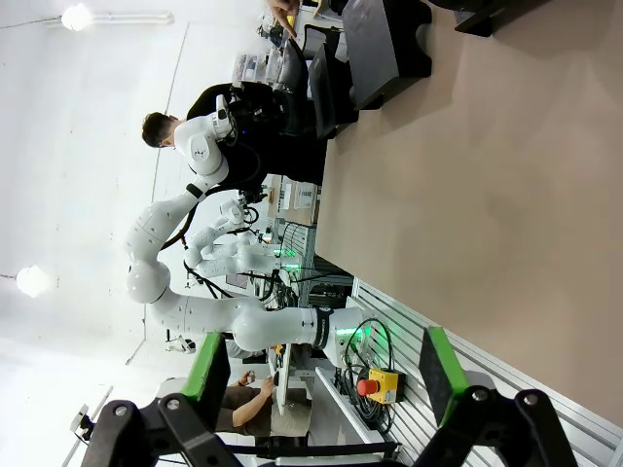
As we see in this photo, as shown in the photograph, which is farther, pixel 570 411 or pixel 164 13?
pixel 164 13

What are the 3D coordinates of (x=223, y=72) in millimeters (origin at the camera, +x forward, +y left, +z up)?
(4799, 1340, 2527)

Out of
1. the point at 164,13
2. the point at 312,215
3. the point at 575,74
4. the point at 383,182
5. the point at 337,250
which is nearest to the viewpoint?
the point at 575,74

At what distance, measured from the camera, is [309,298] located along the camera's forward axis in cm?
206.7

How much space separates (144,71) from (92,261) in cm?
284.7

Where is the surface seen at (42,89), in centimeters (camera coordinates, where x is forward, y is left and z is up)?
(382.9, 404.9, 225.5)

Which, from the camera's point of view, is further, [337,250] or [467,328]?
[337,250]

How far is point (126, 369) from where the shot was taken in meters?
3.712

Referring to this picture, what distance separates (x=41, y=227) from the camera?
12.980 feet

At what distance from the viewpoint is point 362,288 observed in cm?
108.7

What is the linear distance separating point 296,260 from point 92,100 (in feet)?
14.035

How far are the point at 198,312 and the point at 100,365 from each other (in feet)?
12.525

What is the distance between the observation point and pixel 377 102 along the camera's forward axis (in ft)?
2.358

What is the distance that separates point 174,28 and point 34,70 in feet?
7.767

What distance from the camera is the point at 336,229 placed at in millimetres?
1000

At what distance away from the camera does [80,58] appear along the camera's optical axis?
13.167 ft

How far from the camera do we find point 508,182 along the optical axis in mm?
345

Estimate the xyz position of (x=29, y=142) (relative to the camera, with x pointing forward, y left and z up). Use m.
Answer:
(3.825, 4.123, 1.427)

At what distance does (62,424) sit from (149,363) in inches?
61.63

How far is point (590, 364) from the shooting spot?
211mm

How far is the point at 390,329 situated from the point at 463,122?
58.4cm

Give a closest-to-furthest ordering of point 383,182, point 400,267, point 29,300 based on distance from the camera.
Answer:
point 400,267
point 383,182
point 29,300
